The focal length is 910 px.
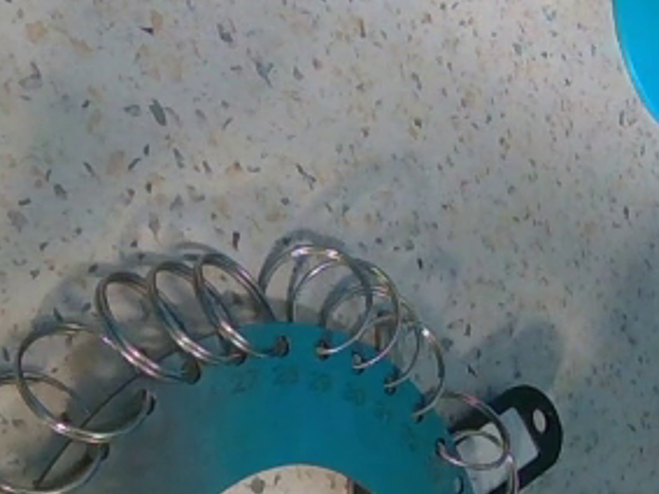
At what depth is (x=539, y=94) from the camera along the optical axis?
0.278m

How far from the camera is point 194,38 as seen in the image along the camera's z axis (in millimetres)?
179

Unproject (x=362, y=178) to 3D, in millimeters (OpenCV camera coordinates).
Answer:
(7, -16, 212)

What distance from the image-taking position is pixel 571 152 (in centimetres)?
28.7

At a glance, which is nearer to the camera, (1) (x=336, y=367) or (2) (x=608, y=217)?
(1) (x=336, y=367)

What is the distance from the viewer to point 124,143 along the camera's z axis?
0.163 metres

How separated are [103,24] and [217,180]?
0.121ft

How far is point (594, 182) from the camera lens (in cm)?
29.6

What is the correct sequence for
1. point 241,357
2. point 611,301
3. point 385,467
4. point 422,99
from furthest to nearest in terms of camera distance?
point 611,301 → point 422,99 → point 385,467 → point 241,357

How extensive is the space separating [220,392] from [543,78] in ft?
0.529

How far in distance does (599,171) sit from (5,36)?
205 millimetres

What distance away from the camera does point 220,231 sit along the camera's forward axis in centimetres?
17.7

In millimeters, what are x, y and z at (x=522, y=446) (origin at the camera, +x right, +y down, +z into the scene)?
(47, 49, 232)

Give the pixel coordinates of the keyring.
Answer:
(336, 425)

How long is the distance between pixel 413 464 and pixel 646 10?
0.674 ft

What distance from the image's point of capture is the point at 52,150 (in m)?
0.151

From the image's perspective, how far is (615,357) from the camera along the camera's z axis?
292 millimetres

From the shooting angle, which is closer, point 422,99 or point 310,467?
point 310,467
